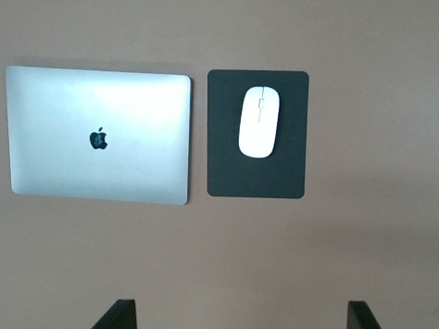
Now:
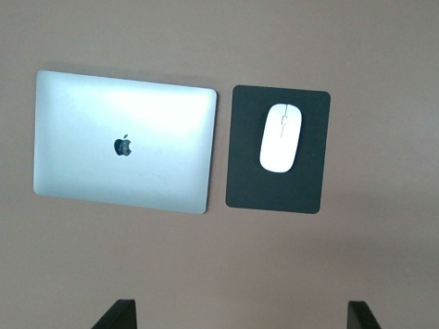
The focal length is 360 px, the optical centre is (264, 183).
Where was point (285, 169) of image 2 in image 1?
[266, 154]
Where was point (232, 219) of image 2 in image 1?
[215, 208]
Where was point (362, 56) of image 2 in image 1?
[339, 32]
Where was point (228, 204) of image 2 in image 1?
[210, 193]
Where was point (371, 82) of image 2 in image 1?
[350, 58]
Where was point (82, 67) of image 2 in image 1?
[52, 60]
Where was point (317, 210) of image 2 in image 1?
[301, 195]
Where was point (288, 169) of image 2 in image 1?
[269, 153]
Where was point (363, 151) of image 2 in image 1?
[346, 131]
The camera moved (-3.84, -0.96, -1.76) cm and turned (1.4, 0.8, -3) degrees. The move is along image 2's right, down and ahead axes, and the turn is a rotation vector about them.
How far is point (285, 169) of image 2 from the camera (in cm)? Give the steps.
Same point in image 1: (266, 154)
Lens distortion: small
Corrected for the turn = (266, 154) rotated by (-1.4, -0.8, 3) degrees = (262, 163)
Disparity in x = 262 - 285 = -23 px
Pixels from centre = 262 - 264 = -2 px
Depth = (focal length · move right - pixels from centre · move ahead) / disparity = (360 · (-3.84) - (-2) · (-1.76)) / (-23) = (-1382.4 - 3.52) / (-23) = -1385.92 / (-23) = 60.3 cm
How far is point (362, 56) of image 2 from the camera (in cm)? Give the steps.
Same point in image 1: (339, 32)
Lens distortion: small
Corrected for the turn = (339, 32) rotated by (-1.4, -0.8, 3) degrees = (341, 47)
Disparity in x = 341 - 362 = -21 px
Pixels from centre = 341 - 264 = 77 px
Depth = (focal length · move right - pixels from centre · move ahead) / disparity = (360 · (-3.84) - 77 · (-1.76)) / (-21) = (-1382.4 - (-135.52)) / (-21) = -1246.88 / (-21) = 59.4 cm
